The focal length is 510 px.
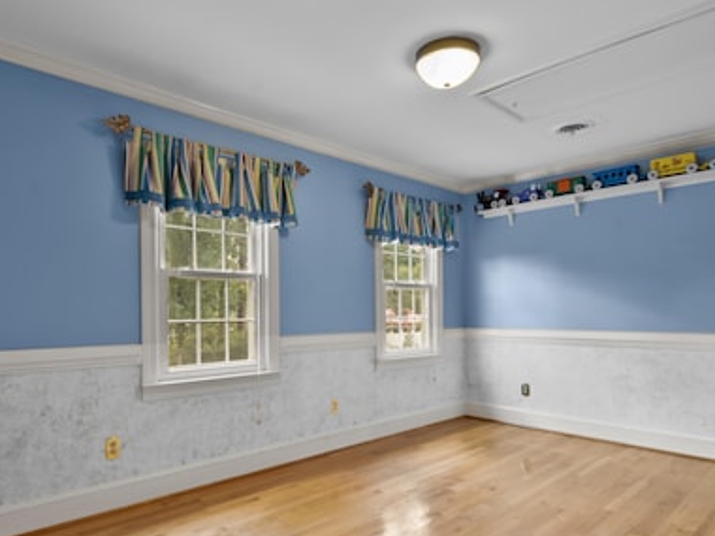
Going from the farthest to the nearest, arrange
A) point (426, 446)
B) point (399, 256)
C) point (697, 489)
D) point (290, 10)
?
1. point (399, 256)
2. point (426, 446)
3. point (697, 489)
4. point (290, 10)

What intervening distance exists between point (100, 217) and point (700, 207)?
4.40 m

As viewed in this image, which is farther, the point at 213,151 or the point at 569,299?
the point at 569,299

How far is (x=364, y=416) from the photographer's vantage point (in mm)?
4403

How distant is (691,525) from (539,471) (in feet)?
3.35

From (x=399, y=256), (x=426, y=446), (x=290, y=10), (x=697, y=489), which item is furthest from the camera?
(x=399, y=256)

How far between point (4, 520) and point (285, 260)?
237cm

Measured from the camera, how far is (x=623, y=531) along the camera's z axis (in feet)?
8.74

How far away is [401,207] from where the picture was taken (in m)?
4.88

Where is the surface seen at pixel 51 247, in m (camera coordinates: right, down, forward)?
(-1.68, -0.11, 2.73)

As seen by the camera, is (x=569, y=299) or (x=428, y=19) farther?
(x=569, y=299)

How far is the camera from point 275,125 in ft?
12.7

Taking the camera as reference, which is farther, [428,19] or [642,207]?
[642,207]

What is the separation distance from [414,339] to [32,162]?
142 inches

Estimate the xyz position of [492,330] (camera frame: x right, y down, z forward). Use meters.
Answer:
(1.39, 0.68, 5.47)

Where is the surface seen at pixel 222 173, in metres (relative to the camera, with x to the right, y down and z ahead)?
(-0.92, -0.62, 3.48)

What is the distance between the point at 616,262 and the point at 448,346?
5.65 ft

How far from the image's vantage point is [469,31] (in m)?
2.73

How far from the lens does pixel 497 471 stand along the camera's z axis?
3.64 metres

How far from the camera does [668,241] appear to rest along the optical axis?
4430 millimetres

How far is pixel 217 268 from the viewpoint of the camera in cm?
353

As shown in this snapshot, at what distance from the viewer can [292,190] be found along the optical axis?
3.95 meters

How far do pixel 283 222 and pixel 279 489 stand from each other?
73.8 inches
